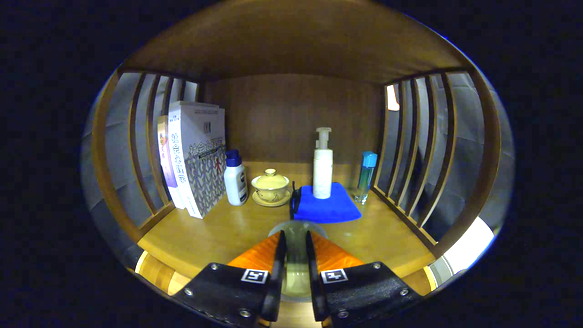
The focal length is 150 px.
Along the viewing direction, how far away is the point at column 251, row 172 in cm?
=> 41.0 cm
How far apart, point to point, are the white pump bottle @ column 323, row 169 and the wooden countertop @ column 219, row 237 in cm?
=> 25.9 cm
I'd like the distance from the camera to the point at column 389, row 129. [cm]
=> 32.6 cm
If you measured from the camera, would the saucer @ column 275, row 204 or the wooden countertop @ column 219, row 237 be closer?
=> the wooden countertop
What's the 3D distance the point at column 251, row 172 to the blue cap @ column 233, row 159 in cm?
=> 13.4 cm
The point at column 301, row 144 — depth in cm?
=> 38.6 cm
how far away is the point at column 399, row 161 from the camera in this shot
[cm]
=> 28.5 cm
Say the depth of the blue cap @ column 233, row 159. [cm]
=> 28.0 cm
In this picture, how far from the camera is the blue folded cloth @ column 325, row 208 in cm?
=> 28.5 cm
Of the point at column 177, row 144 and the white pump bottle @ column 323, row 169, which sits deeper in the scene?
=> the white pump bottle @ column 323, row 169
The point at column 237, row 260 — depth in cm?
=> 7.5 cm
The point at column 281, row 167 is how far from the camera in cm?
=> 40.8 cm
